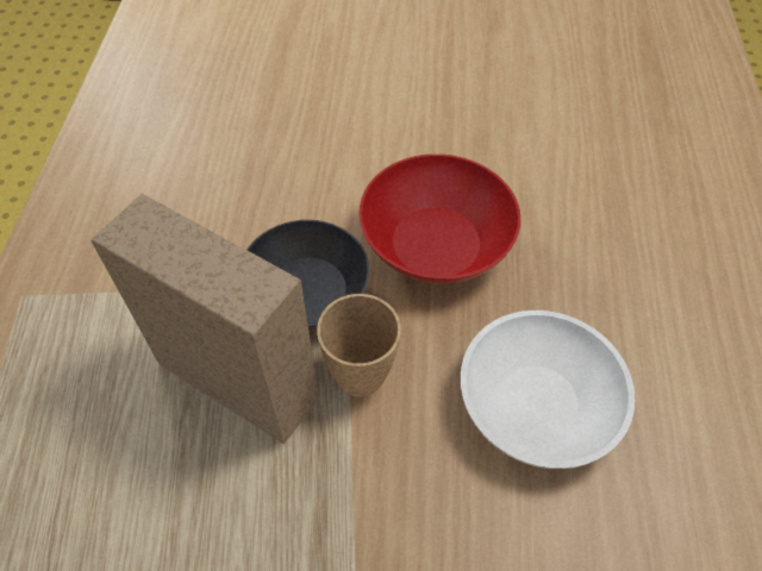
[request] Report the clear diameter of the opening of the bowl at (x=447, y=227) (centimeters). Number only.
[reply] 13
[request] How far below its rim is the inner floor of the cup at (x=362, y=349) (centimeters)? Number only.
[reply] 7
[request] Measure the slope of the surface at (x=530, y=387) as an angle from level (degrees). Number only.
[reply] 0
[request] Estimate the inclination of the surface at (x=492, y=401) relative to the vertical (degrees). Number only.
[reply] 59
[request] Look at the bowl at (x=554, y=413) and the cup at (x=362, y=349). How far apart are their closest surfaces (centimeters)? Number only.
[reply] 5
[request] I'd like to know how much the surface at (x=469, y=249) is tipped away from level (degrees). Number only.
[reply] 0
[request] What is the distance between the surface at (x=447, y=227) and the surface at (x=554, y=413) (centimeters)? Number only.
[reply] 19
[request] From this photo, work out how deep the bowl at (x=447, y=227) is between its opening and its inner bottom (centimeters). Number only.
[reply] 4
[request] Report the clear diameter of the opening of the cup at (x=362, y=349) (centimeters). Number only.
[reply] 5
